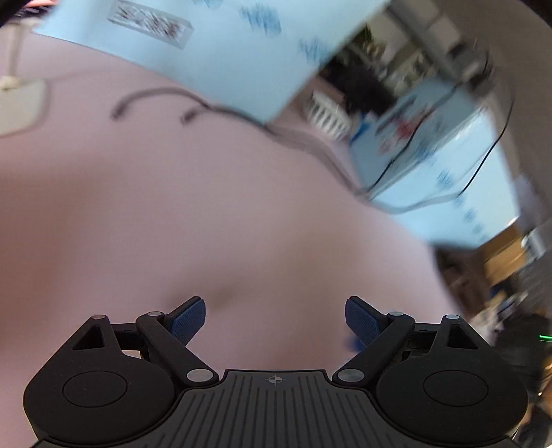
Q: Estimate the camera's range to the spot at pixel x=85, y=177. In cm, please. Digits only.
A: 15.3
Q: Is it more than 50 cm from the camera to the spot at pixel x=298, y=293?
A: Nope
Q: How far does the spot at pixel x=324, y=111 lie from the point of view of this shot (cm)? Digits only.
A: 43.6
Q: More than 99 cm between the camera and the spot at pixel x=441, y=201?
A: Nope
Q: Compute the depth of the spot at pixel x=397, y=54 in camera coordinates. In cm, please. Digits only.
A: 273.5
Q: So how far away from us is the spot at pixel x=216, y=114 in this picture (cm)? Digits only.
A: 29.5
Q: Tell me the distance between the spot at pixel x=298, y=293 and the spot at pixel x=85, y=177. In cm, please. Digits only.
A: 20.2
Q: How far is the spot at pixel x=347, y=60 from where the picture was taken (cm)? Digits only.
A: 270.9
